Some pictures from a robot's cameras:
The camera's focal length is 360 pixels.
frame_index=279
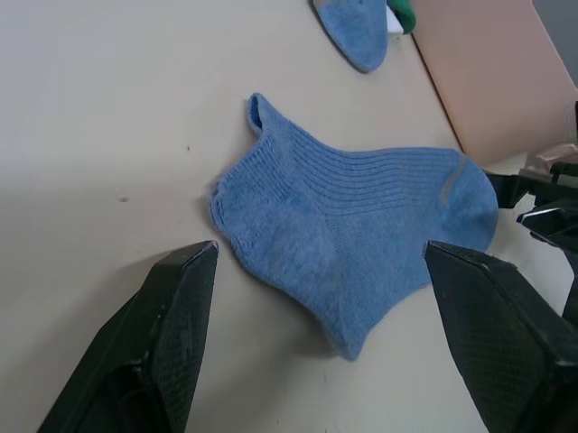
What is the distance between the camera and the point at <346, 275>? 140 mm
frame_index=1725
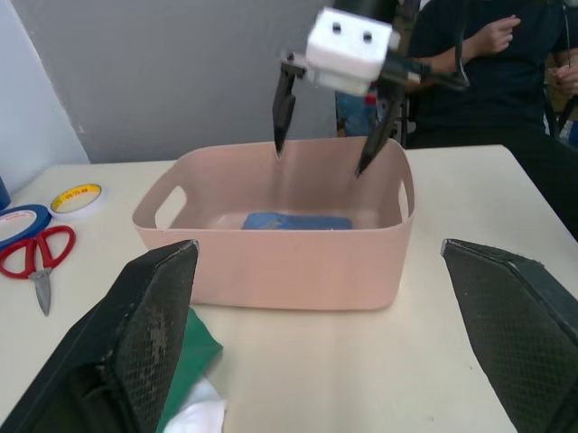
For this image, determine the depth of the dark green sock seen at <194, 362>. 274 mm
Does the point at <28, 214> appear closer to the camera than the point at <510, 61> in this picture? yes
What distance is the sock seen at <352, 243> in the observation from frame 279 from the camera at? 153 mm
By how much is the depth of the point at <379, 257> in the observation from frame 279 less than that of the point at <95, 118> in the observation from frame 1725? 562 mm
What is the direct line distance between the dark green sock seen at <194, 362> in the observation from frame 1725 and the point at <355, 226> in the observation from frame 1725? 221 mm
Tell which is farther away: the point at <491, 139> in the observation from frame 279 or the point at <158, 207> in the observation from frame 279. the point at <491, 139> in the observation from frame 279
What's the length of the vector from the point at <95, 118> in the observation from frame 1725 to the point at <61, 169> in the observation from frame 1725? 121 mm
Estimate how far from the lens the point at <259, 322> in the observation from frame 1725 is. 317 mm
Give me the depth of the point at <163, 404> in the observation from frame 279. 61 mm
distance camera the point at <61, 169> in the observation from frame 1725 699 mm
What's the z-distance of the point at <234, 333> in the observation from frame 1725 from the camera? 310 mm
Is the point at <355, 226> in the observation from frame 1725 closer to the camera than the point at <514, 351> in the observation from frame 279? no
